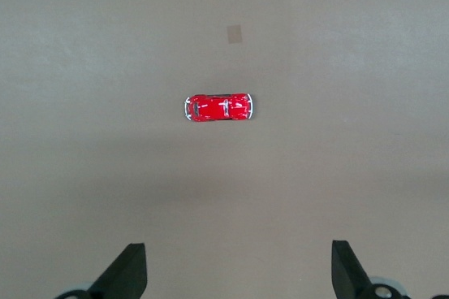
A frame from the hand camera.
Operator: What do the fingertips have to move, sideways, up/down and forward/back, to reach the glossy red toy car? Measure in inches. A rough figure will do.
Robot: left: 2 inches, then up: 3 inches, then forward: 15 inches
